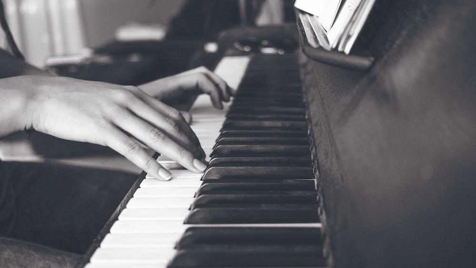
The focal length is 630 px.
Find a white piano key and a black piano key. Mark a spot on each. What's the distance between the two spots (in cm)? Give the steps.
White piano key: pixel (183, 227), depth ≈ 43.7 cm
Black piano key: pixel (249, 236), depth ≈ 41.9 cm
Difference in the image plane ≈ 4.5 cm
Depth difference = 43.7 − 41.9 = 1.8 cm
Straight-line distance = √(difference in the image plane² + depth difference²) = √(4.5² + 1.8²) = 4.8 cm
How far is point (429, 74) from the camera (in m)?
0.440
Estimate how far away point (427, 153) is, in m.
0.406
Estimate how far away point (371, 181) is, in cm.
42.3
